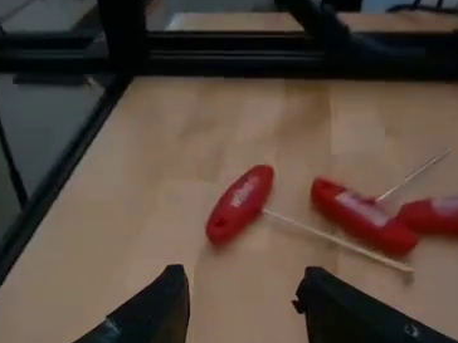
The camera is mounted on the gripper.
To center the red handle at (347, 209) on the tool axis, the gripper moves 7.9 cm right and 3.5 cm down.
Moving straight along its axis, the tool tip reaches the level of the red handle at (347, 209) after 15.1 cm.
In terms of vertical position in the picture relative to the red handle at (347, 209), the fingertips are further down.
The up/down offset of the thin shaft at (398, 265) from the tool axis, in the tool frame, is 6.0 cm down.
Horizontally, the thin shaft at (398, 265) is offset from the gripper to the right.
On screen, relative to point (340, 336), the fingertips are higher.
